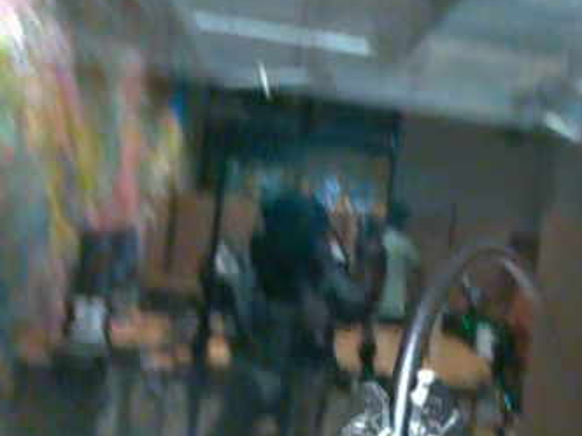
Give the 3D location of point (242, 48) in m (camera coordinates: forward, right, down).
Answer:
(3.231, -0.253, -0.939)

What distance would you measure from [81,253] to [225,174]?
872 millimetres

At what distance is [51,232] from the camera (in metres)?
2.468

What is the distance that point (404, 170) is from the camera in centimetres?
328.9

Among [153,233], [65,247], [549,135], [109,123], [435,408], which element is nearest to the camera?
[435,408]

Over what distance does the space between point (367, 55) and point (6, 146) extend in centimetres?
191.8

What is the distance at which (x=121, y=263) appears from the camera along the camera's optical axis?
2.898 m

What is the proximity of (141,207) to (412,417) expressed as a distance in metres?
3.040

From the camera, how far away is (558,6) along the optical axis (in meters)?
2.957

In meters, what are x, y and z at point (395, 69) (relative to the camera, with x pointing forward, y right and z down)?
(3.255, 0.608, -0.865)

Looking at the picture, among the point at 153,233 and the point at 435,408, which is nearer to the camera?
the point at 435,408

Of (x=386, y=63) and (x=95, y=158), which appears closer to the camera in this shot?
(x=95, y=158)

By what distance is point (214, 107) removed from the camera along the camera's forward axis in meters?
3.306

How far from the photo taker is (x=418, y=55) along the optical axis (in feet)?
10.517

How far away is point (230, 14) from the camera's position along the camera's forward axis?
3.123 meters

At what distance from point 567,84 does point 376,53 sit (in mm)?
1163

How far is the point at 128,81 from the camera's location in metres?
2.949

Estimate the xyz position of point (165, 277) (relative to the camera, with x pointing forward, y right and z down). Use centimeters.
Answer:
(296.4, -60.5, 29.6)

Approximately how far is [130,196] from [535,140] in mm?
2286

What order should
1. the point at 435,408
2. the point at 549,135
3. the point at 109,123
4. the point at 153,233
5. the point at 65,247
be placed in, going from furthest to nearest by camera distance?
1. the point at 549,135
2. the point at 153,233
3. the point at 109,123
4. the point at 65,247
5. the point at 435,408

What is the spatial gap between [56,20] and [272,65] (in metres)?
1.234

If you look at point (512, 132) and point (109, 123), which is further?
point (512, 132)

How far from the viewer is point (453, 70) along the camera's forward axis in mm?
3225
